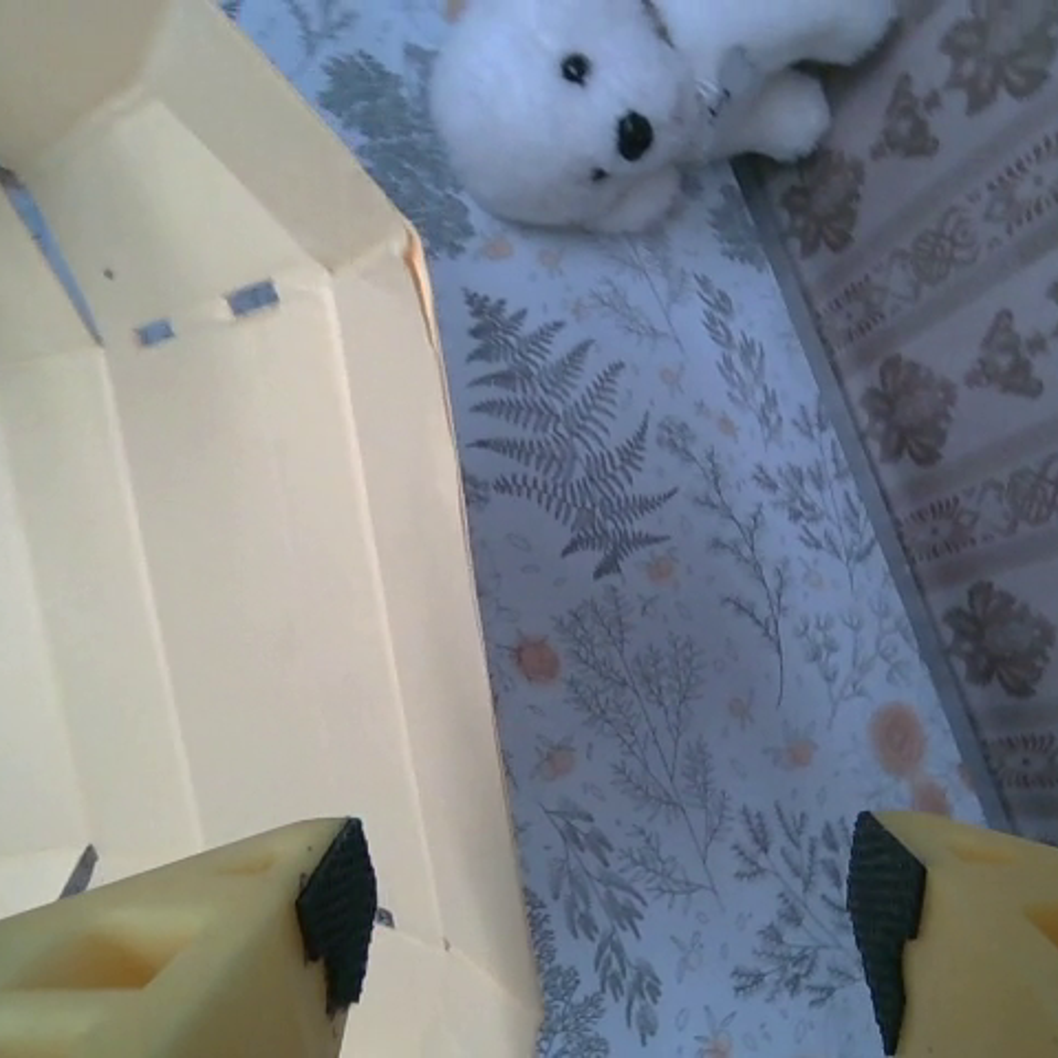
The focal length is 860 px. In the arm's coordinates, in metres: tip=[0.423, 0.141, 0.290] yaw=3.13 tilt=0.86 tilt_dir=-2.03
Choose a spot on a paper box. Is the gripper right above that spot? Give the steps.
Paper box: at (188, 627)
Spot straight below the gripper: (382, 833)
Offset right in the image: about -0.044 m
Offset up in the image: about 0.051 m
Image right, in the arm's axes = (cos(yaw), sin(yaw)) = (cos(3.13), sin(3.13)) = (-1.000, 0.012)
Image up, in the arm's axes = (-sin(yaw), cos(yaw)) = (-0.012, -1.000)
Move = offset right * image right + offset up * image up = -0.044 * (-1.000, 0.012) + 0.051 * (-0.012, -1.000) = (0.043, -0.052) m
New position = tip + move = (0.423, 0.141) + (0.043, -0.052) = (0.466, 0.089) m
Length of the move = sqrt(0.043^2 + (-0.052)^2) = 0.067 m
Lined up (within 0.02 m)? 0.067 >= 0.02, so no
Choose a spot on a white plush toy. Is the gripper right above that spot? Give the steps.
White plush toy: at (569, 104)
Spot straight below the gripper: (382, 833)
Offset right in the image: about 0.080 m
Offset up in the image: about 0.299 m
Image right, in the arm's axes = (cos(yaw), sin(yaw)) = (cos(3.13), sin(3.13)) = (-1.000, 0.012)
Image up, in the arm's axes = (-sin(yaw), cos(yaw)) = (-0.012, -1.000)
Move = offset right * image right + offset up * image up = 0.080 * (-1.000, 0.012) + 0.299 * (-0.012, -1.000) = (-0.084, -0.298) m
New position = tip + move = (0.423, 0.141) + (-0.084, -0.298) = (0.339, -0.157) m
Length of the move = sqrt((-0.084)^2 + (-0.298)^2) = 0.310 m
Lined up (within 0.02 m)? 0.310 >= 0.02, so no
